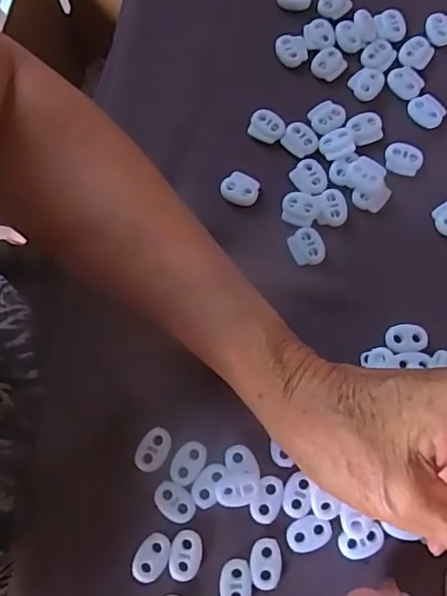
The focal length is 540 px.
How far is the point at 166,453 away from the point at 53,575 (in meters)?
0.080

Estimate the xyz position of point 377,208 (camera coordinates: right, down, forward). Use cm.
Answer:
(9.1, -5.3, 31.4)

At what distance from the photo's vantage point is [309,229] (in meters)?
0.311

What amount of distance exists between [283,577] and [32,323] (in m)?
0.218

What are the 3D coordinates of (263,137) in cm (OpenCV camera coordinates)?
(2.5, -9.9, 33.0)

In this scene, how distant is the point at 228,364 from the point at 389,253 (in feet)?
0.415

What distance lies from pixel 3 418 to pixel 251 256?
16.7 cm

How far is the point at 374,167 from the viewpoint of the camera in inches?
12.23

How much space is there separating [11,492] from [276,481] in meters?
0.148

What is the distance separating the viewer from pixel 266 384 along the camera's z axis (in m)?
0.231

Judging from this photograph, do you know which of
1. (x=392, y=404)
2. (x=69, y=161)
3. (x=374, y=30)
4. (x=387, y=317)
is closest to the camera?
(x=392, y=404)

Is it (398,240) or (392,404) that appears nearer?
(392,404)

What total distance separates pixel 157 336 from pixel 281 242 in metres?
0.107

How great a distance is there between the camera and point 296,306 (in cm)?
30.5

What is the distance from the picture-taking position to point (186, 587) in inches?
10.67

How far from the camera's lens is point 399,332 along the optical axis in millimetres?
294

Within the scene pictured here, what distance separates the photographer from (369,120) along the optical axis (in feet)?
1.074

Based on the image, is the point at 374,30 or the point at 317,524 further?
the point at 374,30

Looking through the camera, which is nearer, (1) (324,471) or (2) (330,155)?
(1) (324,471)

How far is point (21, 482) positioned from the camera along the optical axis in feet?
1.032

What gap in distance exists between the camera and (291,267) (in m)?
0.309

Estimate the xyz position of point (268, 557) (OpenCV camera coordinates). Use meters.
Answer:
(0.022, 0.128, 0.272)

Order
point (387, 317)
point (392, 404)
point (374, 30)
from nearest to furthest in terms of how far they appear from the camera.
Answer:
point (392, 404)
point (387, 317)
point (374, 30)
